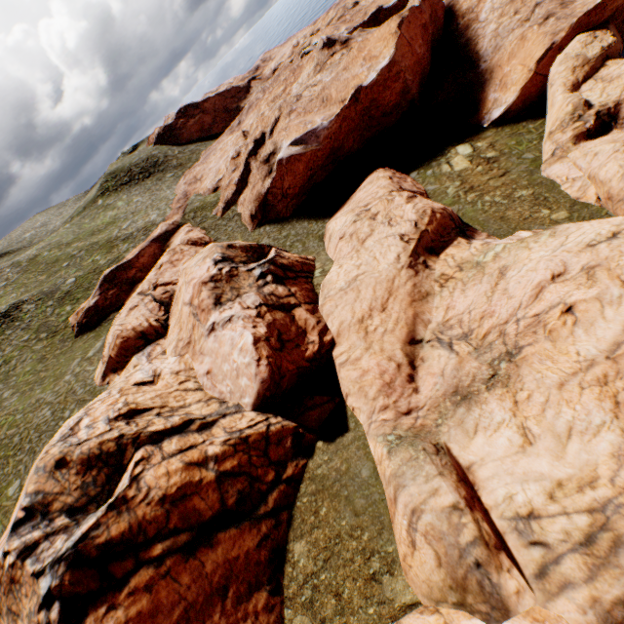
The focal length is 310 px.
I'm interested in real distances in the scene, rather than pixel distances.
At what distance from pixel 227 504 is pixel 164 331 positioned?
661 inches

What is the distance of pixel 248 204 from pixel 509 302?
2943 cm

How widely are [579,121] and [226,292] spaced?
1139 inches

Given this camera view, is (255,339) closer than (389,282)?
Yes

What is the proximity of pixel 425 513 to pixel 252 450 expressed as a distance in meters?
8.45

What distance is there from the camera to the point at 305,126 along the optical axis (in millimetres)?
33375

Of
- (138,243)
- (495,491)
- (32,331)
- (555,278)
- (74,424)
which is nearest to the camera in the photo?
(495,491)

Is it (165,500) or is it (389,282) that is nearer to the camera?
(165,500)

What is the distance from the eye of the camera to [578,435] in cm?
1141

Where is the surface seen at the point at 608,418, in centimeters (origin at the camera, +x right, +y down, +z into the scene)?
(1050, 377, 1103)

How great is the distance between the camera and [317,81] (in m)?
41.8

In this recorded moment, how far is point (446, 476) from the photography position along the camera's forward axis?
12.5 m

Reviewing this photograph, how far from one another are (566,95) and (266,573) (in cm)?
3768

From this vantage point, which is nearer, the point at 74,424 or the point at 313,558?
the point at 313,558

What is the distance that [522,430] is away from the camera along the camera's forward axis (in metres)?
12.7

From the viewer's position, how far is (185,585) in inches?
485

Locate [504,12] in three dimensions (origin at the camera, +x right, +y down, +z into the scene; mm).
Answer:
(22373, -34834, 36250)

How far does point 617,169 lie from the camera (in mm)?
19469

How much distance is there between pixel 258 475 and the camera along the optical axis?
15.4 metres

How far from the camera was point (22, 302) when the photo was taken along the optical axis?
39281 mm

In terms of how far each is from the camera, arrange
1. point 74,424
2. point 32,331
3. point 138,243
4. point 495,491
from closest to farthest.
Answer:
point 495,491 < point 74,424 < point 32,331 < point 138,243

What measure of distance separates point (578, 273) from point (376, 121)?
32.1 metres

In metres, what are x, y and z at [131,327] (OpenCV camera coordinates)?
(-15.18, 1.27, 26.19)
